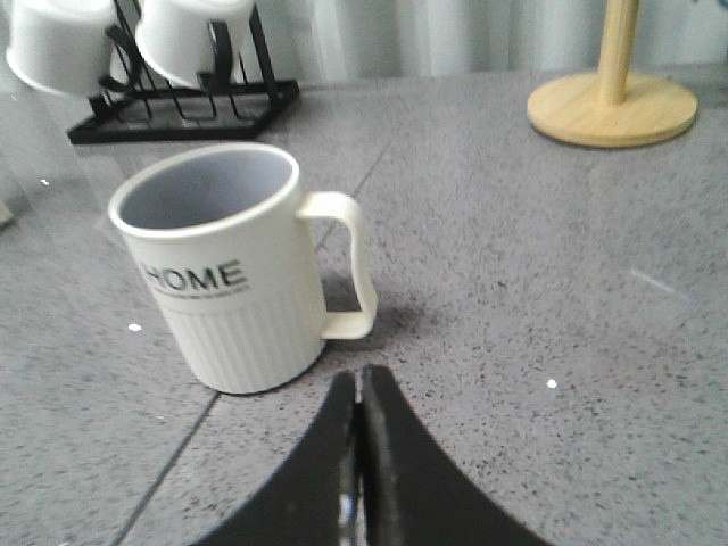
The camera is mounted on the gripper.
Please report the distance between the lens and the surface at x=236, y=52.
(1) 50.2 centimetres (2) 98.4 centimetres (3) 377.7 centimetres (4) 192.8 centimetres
1
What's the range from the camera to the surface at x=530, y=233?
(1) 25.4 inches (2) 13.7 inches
2
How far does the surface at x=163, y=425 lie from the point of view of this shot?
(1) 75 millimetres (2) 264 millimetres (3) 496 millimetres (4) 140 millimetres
2
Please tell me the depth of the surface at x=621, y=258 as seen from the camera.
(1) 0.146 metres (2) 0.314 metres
2
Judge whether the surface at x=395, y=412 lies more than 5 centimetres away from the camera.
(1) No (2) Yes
2
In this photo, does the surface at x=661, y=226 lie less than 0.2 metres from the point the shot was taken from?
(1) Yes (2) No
2
